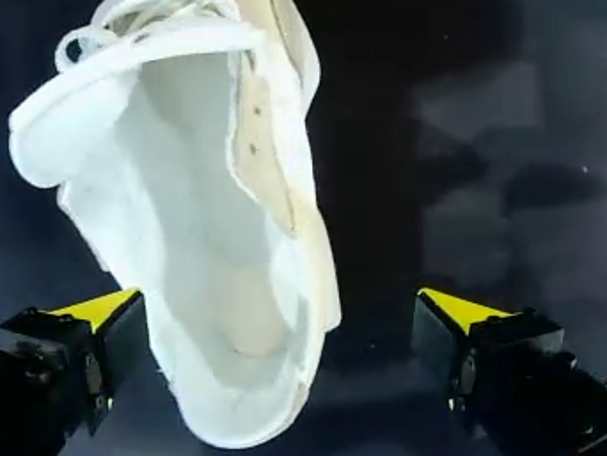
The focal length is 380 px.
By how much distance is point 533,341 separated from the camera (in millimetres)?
71

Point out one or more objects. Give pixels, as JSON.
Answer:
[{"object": "shoe", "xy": [204, 151]}]

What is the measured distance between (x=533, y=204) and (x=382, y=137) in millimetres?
120

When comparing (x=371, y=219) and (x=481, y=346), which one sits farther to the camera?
(x=371, y=219)

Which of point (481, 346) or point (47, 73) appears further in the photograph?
point (47, 73)

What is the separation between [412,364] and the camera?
24.4cm

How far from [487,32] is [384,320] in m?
0.205

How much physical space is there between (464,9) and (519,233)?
15.8 cm

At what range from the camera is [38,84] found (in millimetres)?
216

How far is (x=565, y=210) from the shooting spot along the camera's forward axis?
22.6 cm

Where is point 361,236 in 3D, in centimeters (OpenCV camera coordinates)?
(3.6, 0.6, 23.0)

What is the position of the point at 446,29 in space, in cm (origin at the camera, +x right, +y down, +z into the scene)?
(9.7, -12.6, 20.8)

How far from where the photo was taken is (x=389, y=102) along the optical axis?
0.217 meters

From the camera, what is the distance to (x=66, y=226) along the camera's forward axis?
0.762 ft

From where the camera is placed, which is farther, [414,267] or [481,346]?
[414,267]

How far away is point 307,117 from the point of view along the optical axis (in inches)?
8.63

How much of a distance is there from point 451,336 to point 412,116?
0.536ft

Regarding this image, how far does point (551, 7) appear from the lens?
0.201 meters
